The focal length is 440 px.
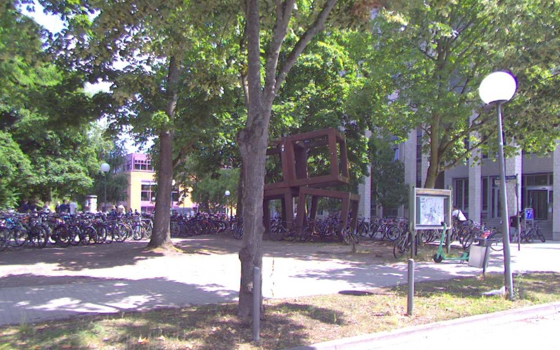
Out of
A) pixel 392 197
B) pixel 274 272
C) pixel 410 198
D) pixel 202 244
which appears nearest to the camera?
pixel 274 272

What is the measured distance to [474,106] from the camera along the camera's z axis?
570 inches

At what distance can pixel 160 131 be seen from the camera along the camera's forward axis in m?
12.6

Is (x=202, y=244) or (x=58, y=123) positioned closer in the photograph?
(x=58, y=123)

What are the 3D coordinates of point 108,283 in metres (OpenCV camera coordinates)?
(-3.01, 1.83, 7.38)

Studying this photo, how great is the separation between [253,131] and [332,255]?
8231 millimetres

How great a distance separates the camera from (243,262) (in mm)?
5733

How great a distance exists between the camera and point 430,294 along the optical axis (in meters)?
7.75

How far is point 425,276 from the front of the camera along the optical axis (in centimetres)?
976

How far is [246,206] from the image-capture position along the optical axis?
5.82m

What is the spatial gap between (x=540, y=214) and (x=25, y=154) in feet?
130

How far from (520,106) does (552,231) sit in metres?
23.3

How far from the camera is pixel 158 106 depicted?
437 inches

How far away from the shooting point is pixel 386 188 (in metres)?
40.4

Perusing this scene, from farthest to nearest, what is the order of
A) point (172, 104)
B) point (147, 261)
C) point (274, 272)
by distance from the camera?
point (172, 104) → point (147, 261) → point (274, 272)

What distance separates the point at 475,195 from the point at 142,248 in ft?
94.1

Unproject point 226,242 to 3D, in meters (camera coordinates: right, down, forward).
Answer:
(-1.99, 2.41, 16.32)

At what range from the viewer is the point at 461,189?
136 ft

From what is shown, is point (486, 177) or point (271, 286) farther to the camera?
point (486, 177)

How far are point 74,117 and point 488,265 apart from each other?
11980 mm

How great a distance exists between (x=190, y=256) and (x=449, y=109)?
950cm

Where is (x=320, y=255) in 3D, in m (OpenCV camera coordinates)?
(1.17, 2.29, 13.26)

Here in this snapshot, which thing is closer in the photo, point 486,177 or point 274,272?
point 274,272
